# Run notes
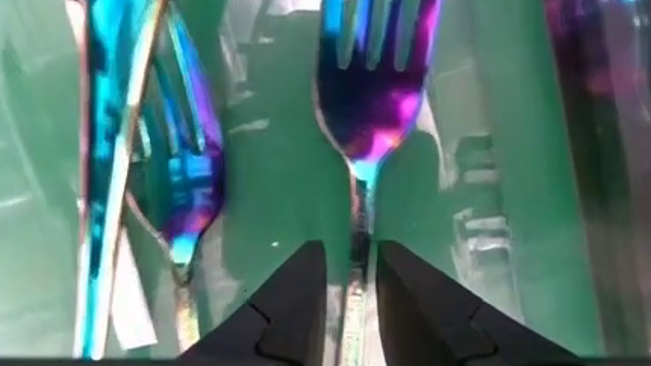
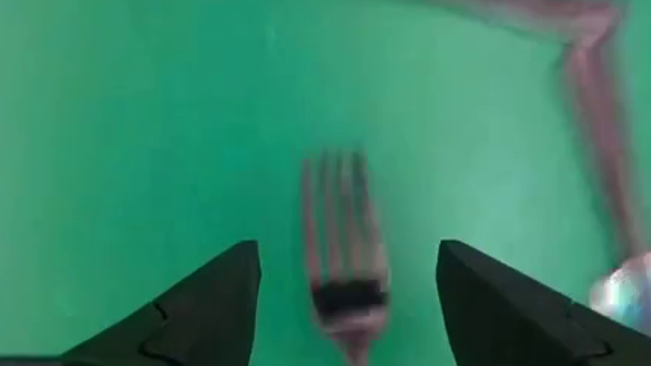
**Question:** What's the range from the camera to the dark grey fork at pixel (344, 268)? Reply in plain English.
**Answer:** It's 17.4 centimeters away.

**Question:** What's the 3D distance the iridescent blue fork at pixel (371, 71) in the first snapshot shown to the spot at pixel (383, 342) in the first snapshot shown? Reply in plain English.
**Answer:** Approximately 5.5 centimeters.

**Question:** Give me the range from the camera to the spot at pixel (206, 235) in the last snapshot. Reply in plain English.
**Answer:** Depth: 17.9 centimeters.

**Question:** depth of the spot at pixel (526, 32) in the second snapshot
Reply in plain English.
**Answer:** About 18.9 centimeters.

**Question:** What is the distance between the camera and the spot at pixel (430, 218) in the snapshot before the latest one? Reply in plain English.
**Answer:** The spot at pixel (430, 218) in the snapshot before the latest one sits about 12.0 centimeters away.

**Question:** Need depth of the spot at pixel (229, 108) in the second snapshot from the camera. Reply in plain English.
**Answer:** Approximately 18.6 centimeters.

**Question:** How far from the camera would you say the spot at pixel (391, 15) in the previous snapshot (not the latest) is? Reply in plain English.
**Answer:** It's 10.3 centimeters away.

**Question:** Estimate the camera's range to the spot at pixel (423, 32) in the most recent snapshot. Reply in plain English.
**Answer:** Close to 19.0 centimeters.

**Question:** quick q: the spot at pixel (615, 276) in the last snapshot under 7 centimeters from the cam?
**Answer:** Nope.

